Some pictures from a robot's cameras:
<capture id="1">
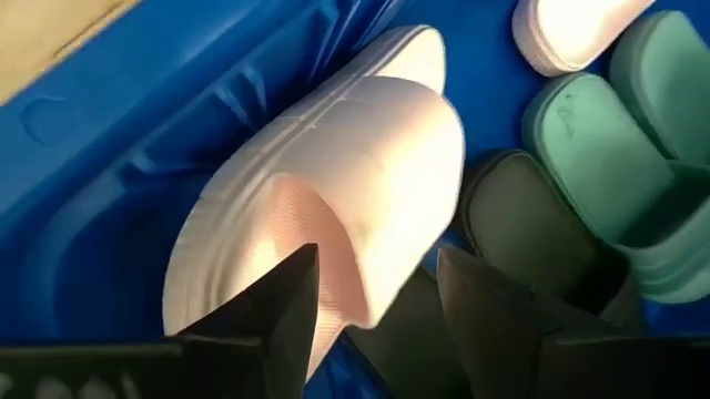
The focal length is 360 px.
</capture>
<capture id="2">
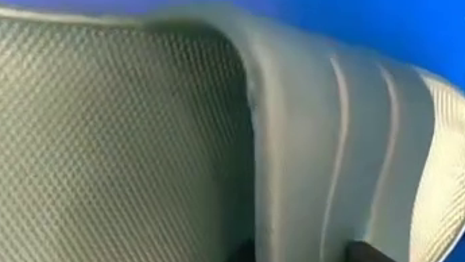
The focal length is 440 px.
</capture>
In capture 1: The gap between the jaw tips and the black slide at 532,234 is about 223 mm.
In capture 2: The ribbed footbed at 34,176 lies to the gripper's left.
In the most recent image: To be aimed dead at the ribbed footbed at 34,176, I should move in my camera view up.
